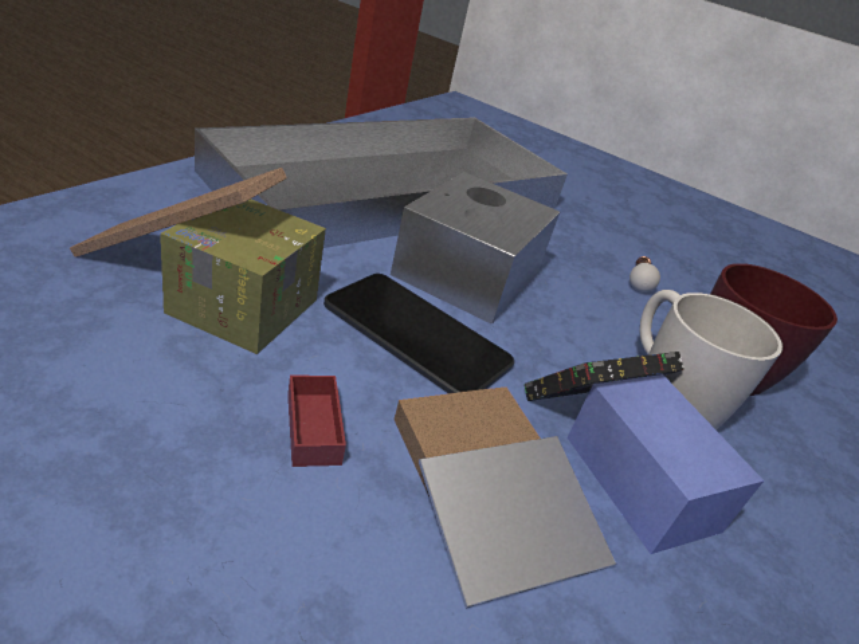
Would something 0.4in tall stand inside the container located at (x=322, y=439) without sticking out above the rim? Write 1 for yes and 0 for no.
1
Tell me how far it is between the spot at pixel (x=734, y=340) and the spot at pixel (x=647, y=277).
6.3in.
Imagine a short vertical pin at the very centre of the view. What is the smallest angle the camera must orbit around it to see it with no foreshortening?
35 deg.
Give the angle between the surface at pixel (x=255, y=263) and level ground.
1 deg.
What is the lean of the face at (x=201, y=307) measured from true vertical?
0 deg.
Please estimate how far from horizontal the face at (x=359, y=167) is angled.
0 deg.
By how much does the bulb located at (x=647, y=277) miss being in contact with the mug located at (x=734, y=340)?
4.4in.
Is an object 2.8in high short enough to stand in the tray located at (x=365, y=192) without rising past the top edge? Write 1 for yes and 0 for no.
0
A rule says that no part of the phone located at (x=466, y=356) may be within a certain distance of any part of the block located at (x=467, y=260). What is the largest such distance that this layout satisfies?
0.5in.
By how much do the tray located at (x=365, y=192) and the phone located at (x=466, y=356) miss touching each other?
2.5in.
